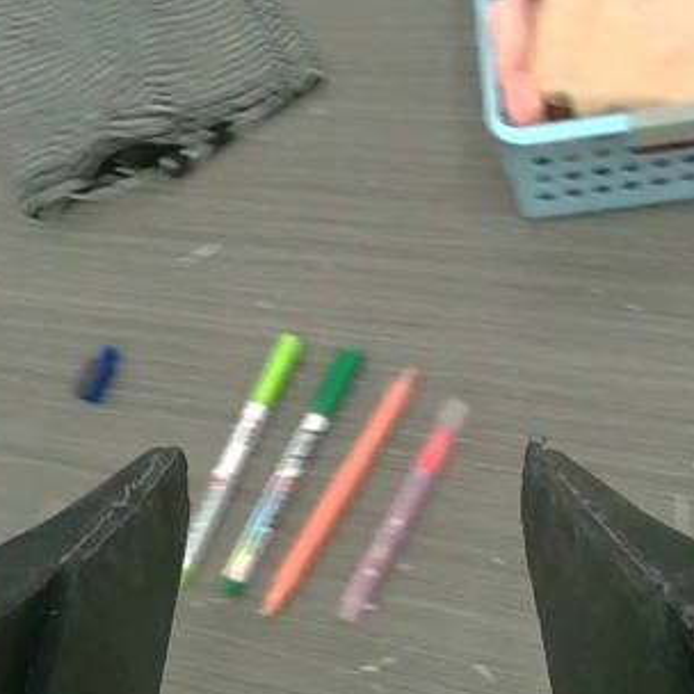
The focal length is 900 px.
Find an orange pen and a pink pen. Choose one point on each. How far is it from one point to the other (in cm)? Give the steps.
Orange pen: pixel (380, 425), depth ≈ 45.3 cm
Pink pen: pixel (359, 594), depth ≈ 41.4 cm
Offset across the image ≈ 7.6 cm
Depth offset = 45.3 − 41.4 = 3.9 cm
Straight-line distance = √(offset across the image² + depth offset²) = √(7.6² + 3.9²) = 8.5 cm
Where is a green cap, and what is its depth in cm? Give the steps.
Position in the image: (288, 350)
Opposite edges: (260, 402), (296, 336)
Apparent span = √((296 − 260)² + (402 − 336)²) = 75 px
Physical span ≈ 4.1 cm
Depth = focal length × physical span ÷ apparent span = 900 × 4.1 ÷ 75 = 49.2 cm
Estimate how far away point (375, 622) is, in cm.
41.5
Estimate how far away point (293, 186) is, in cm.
55.5
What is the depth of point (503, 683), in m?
0.389
